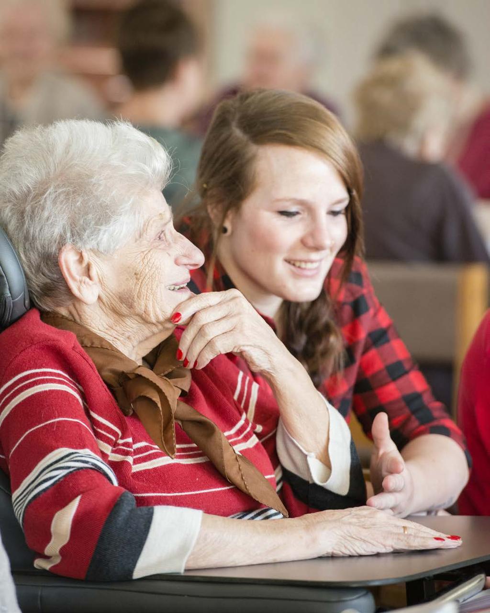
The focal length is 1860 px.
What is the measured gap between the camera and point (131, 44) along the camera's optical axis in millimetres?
6907

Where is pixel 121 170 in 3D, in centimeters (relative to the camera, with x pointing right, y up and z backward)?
(-18, 20, -278)

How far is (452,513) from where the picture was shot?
368 cm

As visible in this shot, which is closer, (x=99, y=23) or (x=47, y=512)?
(x=47, y=512)

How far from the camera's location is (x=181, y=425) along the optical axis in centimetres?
279

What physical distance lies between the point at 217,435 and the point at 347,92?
34.8 feet

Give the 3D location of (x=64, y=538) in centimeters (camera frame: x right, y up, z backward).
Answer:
(-22, -29, -230)

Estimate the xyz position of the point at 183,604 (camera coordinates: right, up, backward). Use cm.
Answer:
(-8, -37, -229)

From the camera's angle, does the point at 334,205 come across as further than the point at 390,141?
No

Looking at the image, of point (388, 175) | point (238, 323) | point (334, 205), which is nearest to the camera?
point (238, 323)

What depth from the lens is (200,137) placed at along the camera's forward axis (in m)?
7.13

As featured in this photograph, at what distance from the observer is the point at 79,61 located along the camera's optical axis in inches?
512

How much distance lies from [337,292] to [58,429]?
1.31m

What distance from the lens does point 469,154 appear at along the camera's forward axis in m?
8.66

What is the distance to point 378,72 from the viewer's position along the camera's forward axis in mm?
6784

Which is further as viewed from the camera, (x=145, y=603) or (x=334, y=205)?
(x=334, y=205)

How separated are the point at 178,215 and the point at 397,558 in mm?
1234

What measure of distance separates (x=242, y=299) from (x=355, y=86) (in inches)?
165

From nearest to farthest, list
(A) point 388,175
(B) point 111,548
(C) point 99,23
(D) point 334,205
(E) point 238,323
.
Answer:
1. (B) point 111,548
2. (E) point 238,323
3. (D) point 334,205
4. (A) point 388,175
5. (C) point 99,23

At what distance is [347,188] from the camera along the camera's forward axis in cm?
338

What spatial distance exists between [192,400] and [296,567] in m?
0.56

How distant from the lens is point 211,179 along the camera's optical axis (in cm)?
353

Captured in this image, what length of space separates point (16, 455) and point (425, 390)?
1414 millimetres
